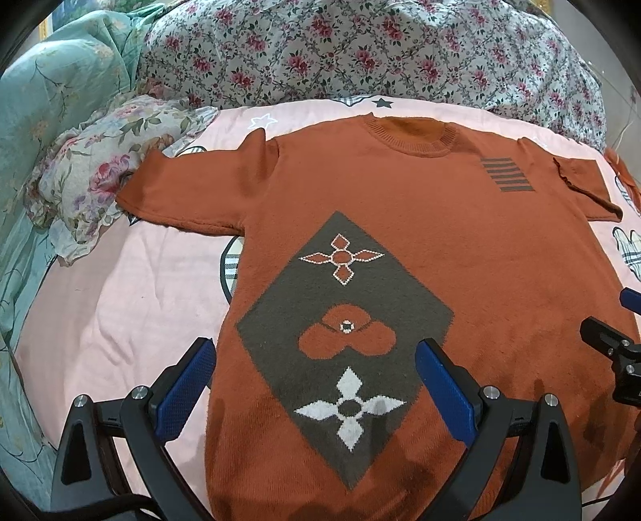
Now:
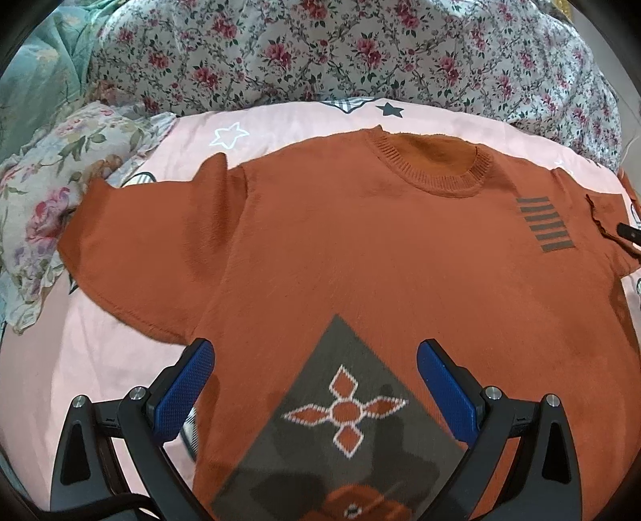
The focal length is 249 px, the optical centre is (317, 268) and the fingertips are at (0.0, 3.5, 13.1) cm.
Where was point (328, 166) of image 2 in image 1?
[334, 138]
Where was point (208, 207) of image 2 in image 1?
[252, 159]
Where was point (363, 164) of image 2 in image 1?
[358, 137]
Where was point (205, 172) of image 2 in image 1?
[249, 141]
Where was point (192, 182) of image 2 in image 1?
[238, 149]
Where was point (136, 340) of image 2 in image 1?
[195, 237]
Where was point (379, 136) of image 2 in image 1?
[371, 120]
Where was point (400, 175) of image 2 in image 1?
[384, 143]
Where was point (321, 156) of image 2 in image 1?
[329, 132]
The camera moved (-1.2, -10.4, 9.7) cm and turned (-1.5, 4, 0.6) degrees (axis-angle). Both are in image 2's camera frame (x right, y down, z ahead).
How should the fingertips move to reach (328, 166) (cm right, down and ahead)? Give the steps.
In image 1: (334, 138)
Lens distortion: too large to triangulate
Depth by eye ≈ 25.1 cm
Right of the camera ≈ 1.2 cm
Down from the camera ≈ -10.9 cm
Offset = (right, down, depth) − fingertips = (1.2, -10.9, 25.1) − (0.0, 3.5, 13.1) = (1.2, -14.4, 12.0) cm
If I closed now, would that point be between the fingertips? no
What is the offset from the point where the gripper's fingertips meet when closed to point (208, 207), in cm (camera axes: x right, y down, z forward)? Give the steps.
In image 1: (252, 159)
Lens distortion: too large to triangulate
Depth by eye ≈ 21.6 cm
Right of the camera ≈ -10.4 cm
Down from the camera ≈ -5.8 cm
Offset = (right, down, depth) − fingertips = (-10.4, -5.8, 21.6) − (0.0, 3.5, 13.1) = (-10.4, -9.3, 8.5) cm
If I closed now, would that point be between the fingertips? no
